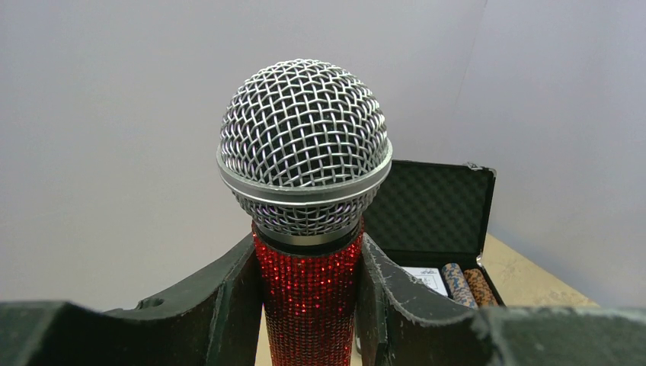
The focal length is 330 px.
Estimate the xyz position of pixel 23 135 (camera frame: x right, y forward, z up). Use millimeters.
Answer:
(-368, 390, 61)

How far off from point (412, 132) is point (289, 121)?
789 millimetres

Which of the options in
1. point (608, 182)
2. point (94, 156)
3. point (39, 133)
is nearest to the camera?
point (39, 133)

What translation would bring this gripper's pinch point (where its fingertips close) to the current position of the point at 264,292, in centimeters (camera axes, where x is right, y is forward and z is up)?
(-1.5, -2.8, -1.5)

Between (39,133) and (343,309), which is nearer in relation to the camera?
(343,309)

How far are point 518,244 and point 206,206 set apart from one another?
762mm

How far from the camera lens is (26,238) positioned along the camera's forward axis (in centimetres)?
43.6

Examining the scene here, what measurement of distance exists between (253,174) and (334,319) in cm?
6.6

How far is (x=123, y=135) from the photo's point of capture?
45.4cm

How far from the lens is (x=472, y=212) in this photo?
71.6cm

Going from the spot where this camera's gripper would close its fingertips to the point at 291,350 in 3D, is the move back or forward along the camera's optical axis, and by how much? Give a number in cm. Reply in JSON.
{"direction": "back", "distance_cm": 2.0}

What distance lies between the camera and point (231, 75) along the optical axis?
1.660ft

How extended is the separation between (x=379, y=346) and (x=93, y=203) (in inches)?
20.64

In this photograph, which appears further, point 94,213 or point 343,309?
point 94,213

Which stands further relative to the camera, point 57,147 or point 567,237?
point 567,237

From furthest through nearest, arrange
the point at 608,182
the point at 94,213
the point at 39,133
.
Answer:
the point at 608,182 > the point at 94,213 > the point at 39,133

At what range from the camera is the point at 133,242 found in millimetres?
528

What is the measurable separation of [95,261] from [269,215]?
21.74 inches

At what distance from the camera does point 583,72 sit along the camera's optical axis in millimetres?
639

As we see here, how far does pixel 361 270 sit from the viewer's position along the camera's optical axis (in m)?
0.111

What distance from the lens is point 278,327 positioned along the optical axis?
125 millimetres

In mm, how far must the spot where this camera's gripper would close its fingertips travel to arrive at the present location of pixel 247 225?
529

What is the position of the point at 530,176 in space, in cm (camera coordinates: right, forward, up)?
(48.2, 77.3, 2.2)

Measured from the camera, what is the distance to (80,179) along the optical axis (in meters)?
0.445

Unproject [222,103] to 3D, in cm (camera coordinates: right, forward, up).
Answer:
(-16.8, 51.8, 13.1)

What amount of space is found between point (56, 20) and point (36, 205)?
0.768 feet

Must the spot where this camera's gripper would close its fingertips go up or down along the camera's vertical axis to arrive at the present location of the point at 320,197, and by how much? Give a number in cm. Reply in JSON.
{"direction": "up", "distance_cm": 2.1}
